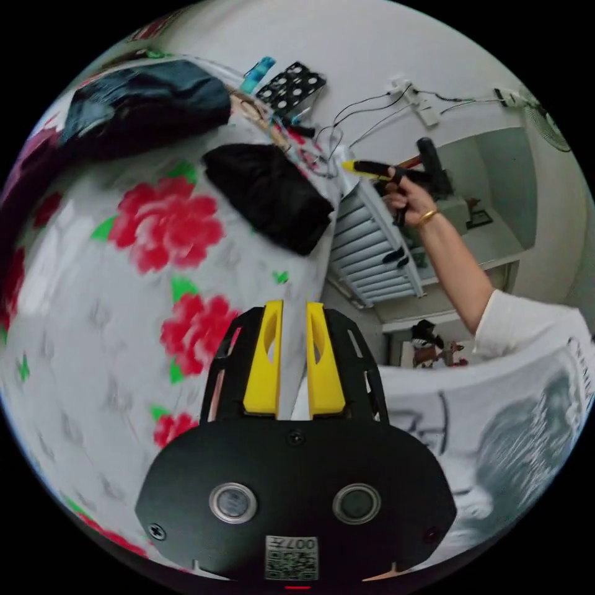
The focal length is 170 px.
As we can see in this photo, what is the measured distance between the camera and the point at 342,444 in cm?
4.3
